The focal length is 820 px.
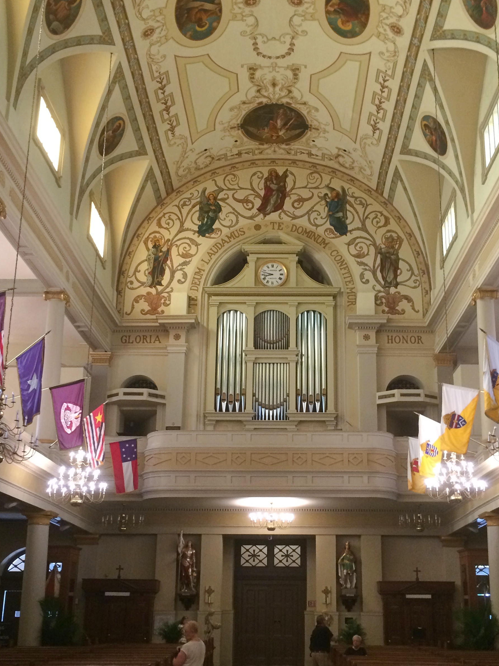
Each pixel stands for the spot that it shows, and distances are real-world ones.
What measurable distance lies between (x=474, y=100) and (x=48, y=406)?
12486 mm

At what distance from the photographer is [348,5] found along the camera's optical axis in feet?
66.8

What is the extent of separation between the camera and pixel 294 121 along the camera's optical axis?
25.6 meters

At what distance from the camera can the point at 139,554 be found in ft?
83.6

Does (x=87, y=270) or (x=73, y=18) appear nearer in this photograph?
(x=73, y=18)

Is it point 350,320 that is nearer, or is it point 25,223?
point 25,223

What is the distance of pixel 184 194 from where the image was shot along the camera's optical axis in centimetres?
2777

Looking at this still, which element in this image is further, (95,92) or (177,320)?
(177,320)

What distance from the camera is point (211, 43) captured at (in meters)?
21.9

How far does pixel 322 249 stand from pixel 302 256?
94 centimetres

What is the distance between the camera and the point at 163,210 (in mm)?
27714

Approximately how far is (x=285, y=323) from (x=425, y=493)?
762 cm

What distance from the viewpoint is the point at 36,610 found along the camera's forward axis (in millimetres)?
19148

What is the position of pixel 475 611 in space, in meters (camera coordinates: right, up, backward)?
(5.23, -6.43, -18.50)

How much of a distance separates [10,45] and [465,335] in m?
14.6

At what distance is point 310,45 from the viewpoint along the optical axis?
22115 millimetres

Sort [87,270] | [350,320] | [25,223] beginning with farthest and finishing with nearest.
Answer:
[350,320]
[87,270]
[25,223]

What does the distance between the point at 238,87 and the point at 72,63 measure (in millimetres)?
5409

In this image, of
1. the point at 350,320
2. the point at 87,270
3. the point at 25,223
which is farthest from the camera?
the point at 350,320

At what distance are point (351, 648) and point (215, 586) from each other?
8983 millimetres

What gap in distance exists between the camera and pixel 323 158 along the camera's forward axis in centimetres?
2720

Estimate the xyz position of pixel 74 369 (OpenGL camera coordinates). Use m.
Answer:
(-5.60, -1.18, -26.38)

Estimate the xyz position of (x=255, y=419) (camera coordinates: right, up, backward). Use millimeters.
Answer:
(178, -2673, -25226)
